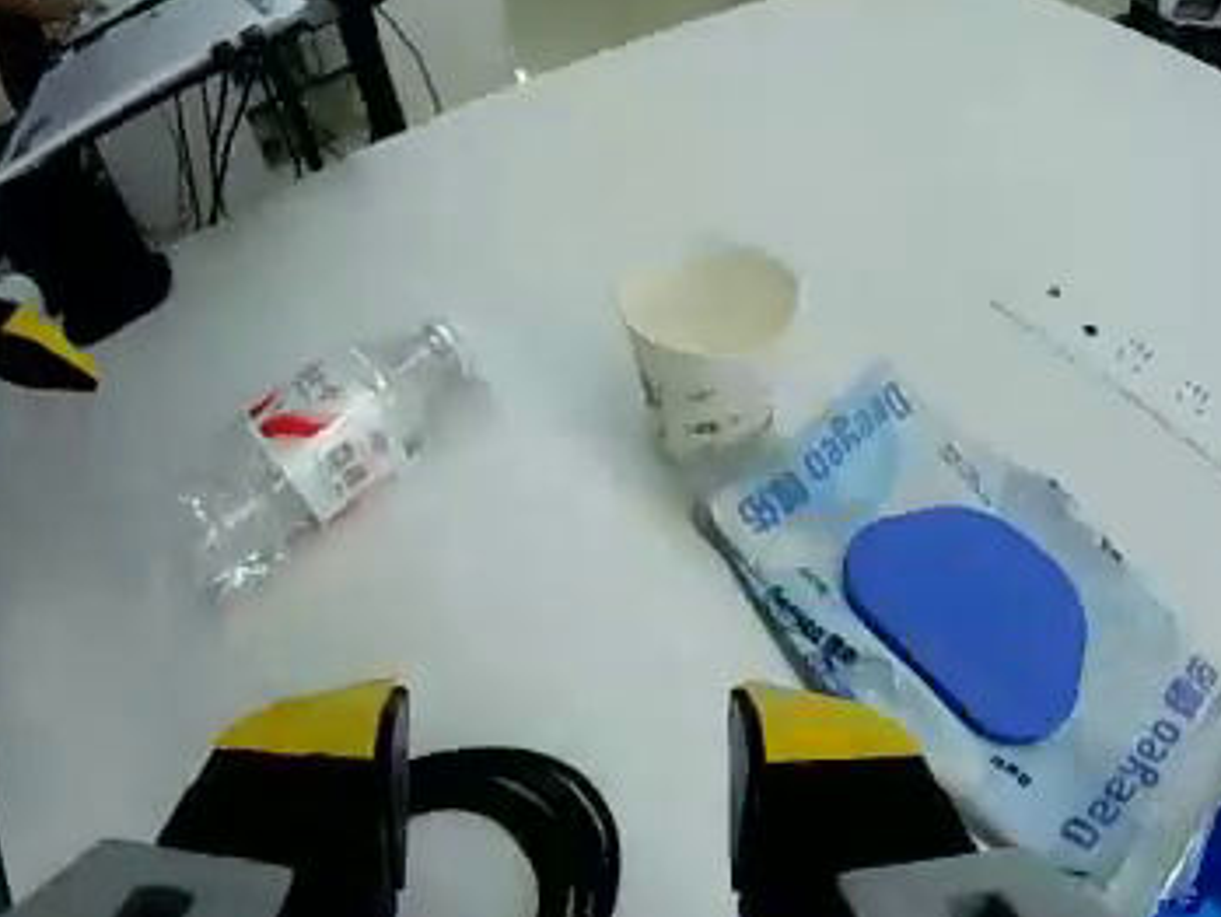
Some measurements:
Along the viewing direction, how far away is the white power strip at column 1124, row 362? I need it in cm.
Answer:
29.8 centimetres
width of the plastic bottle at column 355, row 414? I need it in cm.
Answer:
5.7 centimetres
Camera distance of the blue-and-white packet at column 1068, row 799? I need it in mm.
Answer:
164 millimetres
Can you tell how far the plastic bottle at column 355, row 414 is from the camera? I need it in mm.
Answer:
300 millimetres
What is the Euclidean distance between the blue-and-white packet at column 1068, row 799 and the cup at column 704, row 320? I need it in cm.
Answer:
22.2 centimetres
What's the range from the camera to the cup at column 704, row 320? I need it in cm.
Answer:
27.1 centimetres
